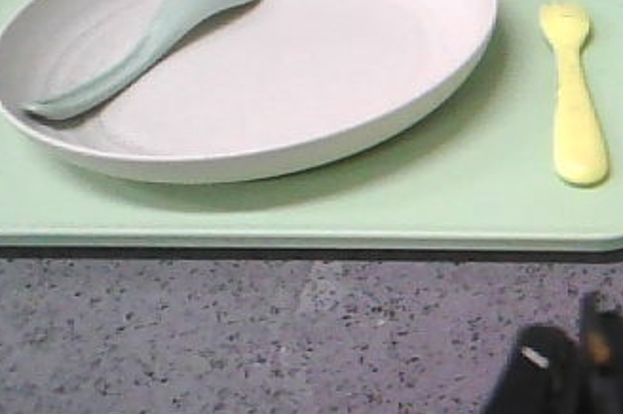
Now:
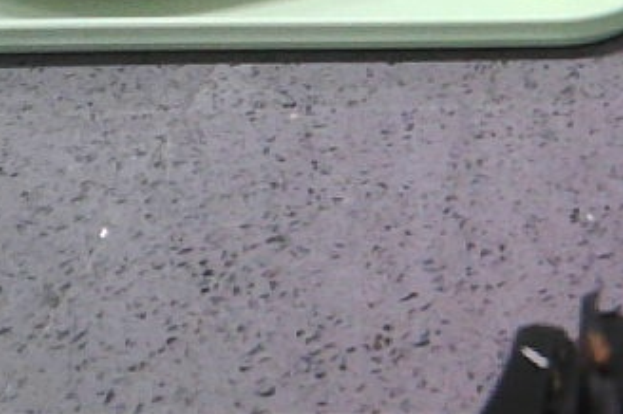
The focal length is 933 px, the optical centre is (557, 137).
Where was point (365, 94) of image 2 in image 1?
[437, 298]
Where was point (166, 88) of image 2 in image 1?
[275, 287]
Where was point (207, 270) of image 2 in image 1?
out of view
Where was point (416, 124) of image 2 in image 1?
[480, 334]
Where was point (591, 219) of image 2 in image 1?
out of view
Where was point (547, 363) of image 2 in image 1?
on the gripper
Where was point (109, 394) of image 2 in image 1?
out of view
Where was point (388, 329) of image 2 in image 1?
out of view
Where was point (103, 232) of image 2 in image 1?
out of view
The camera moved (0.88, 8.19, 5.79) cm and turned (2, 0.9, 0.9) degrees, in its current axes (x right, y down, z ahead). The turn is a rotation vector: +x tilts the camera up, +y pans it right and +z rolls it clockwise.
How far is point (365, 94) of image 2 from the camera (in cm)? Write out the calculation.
Same point in image 1: (437, 298)
Lens distortion: small
Corrected for the turn = (437, 298) rotated by (-2, -0.9, -0.9) degrees = (424, 334)
Disparity in y = 334 − 94 = 240 px
Pixels from centre = 334 − 137 = 197 px
Depth = (focal length × move down − pixels from centre × move ahead) / disparity = (933 × 8.19 − 197 × 5.79) / 240 = (7641.27 − 1140.63) / 240 = 6500.64 / 240 = 27.1 cm
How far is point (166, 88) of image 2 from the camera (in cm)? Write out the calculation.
Same point in image 1: (275, 287)
Lens distortion: small
Corrected for the turn = (275, 287) rotated by (-2, -0.9, -0.9) degrees = (260, 326)
Disparity in y = 326 − 88 = 238 px
Pixels from centre = 326 − 137 = 189 px
Depth = (focal length × move down − pixels from centre × move ahead) / disparity = (933 × 8.19 − 189 × 5.79) / 238 = (7641.27 − 1094.31) / 238 = 6546.96 / 238 = 27.5 cm
